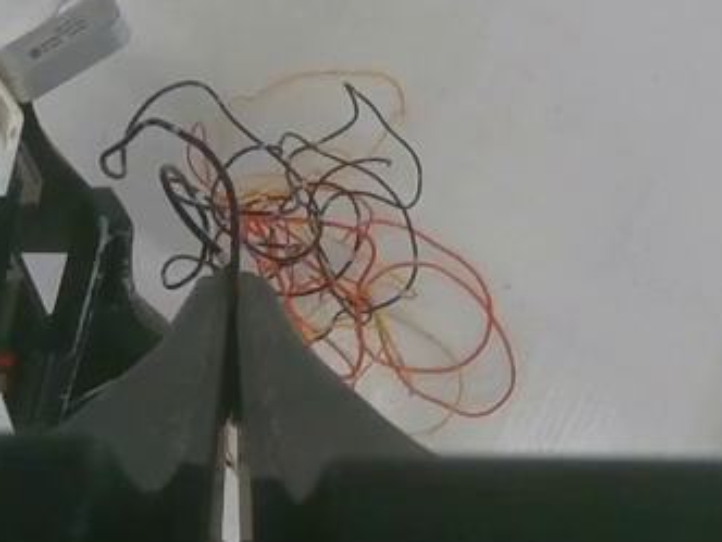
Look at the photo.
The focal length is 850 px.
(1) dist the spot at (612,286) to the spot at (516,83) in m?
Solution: 0.122
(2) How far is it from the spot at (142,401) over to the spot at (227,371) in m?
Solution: 0.016
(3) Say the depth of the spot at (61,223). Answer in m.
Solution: 0.270
